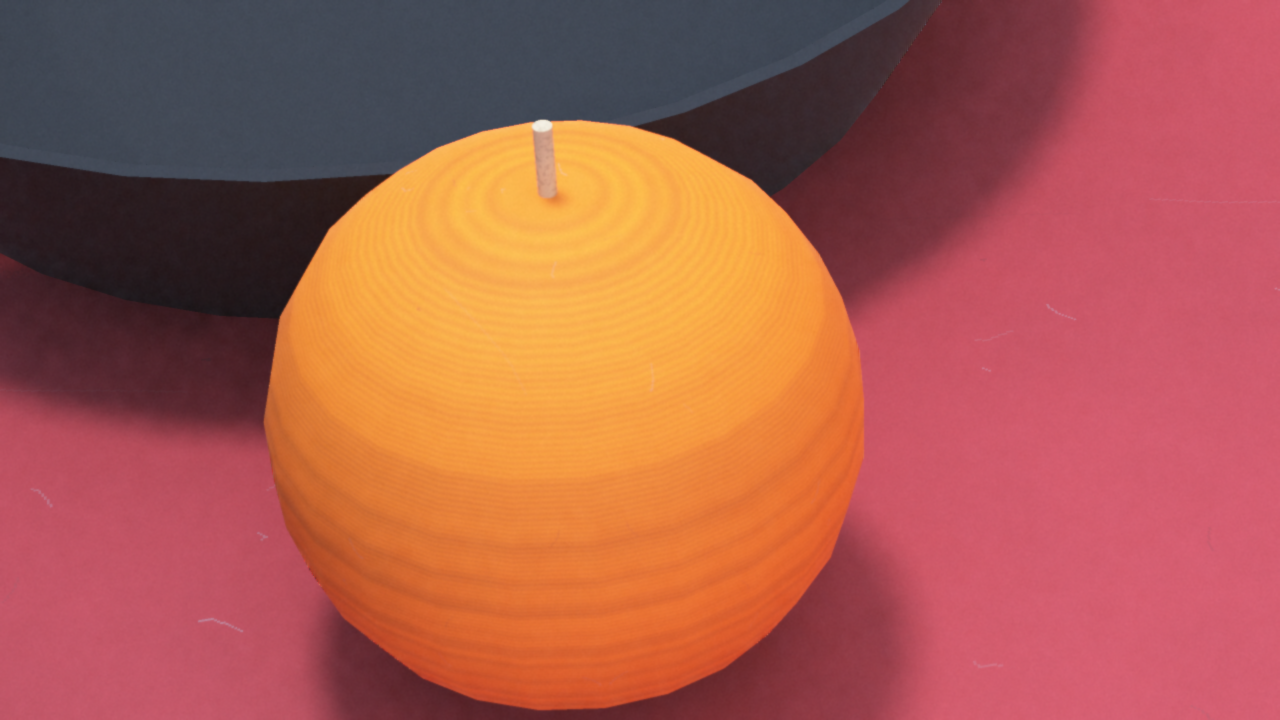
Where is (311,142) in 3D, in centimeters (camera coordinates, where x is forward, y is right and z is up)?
(50.2, -5.6, 3.7)

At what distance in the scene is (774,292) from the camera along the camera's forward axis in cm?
36.9

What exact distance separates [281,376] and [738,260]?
0.061 metres

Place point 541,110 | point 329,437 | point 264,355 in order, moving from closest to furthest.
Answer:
point 329,437, point 264,355, point 541,110

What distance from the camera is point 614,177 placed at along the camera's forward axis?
373 mm

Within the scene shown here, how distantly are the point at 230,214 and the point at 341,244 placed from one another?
0.202ft

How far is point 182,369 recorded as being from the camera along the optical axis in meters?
0.463

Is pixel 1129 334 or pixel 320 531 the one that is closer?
pixel 320 531

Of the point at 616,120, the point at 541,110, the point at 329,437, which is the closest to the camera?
the point at 329,437

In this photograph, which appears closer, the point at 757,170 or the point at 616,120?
the point at 616,120

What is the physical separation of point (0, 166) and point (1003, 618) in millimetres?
161

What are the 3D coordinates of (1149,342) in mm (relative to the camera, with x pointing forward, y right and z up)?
(456, 79, 3)

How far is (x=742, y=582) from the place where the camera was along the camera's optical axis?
368mm

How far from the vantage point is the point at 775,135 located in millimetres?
462

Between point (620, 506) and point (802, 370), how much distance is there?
0.101ft

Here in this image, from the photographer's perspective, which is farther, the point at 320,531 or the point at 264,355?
the point at 264,355

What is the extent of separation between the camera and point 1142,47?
51.9 cm

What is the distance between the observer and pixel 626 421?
355 mm

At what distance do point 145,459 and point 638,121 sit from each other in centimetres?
9.1

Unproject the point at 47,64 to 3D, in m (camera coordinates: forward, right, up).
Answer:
(0.524, -0.106, 0.053)

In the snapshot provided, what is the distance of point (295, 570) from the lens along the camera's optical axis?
1.397 ft

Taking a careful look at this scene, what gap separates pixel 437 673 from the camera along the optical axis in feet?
1.242

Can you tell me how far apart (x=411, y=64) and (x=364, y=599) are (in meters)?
0.168
